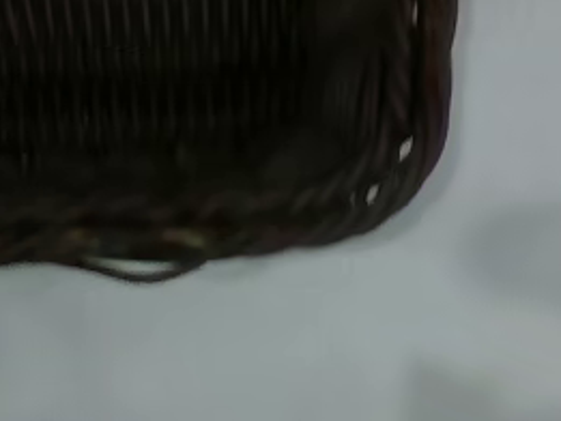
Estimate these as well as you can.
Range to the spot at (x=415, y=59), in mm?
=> Approximately 319 mm.
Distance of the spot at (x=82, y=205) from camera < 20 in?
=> Yes
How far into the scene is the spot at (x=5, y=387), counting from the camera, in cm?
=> 42.1 cm, roughly.
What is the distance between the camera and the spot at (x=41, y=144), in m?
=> Approximately 0.419 m.
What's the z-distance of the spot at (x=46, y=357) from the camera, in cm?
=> About 42.0 cm.
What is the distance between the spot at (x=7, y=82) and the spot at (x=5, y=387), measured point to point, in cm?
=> The distance is about 10.0 cm.
